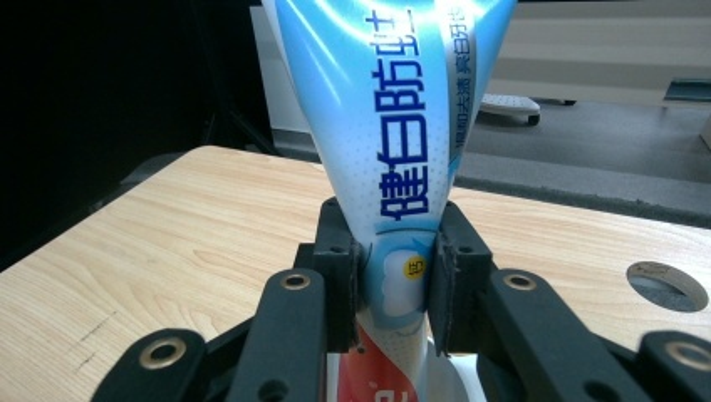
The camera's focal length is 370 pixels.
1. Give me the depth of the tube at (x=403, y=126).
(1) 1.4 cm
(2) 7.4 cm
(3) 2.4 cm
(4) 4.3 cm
2
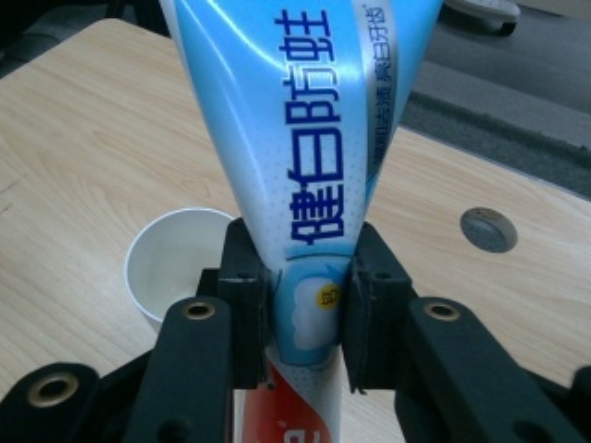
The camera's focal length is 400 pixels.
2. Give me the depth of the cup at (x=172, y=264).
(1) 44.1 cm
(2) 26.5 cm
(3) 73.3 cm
2
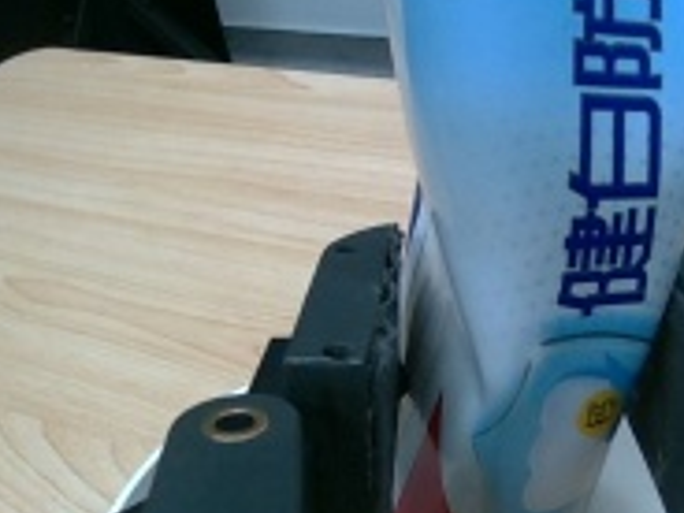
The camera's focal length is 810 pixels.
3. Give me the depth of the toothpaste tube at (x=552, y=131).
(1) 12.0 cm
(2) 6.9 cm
2
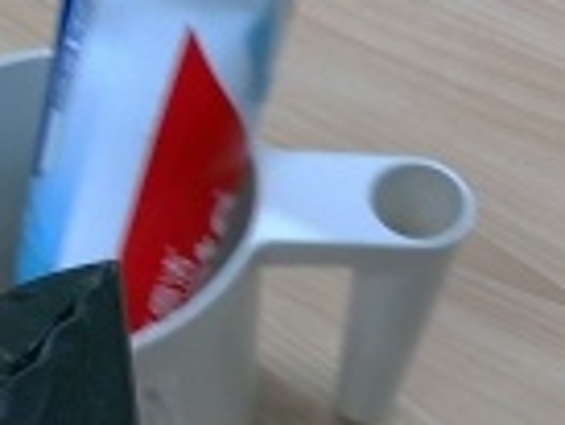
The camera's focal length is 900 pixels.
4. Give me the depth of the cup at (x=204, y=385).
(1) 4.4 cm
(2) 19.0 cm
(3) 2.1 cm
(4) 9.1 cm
2
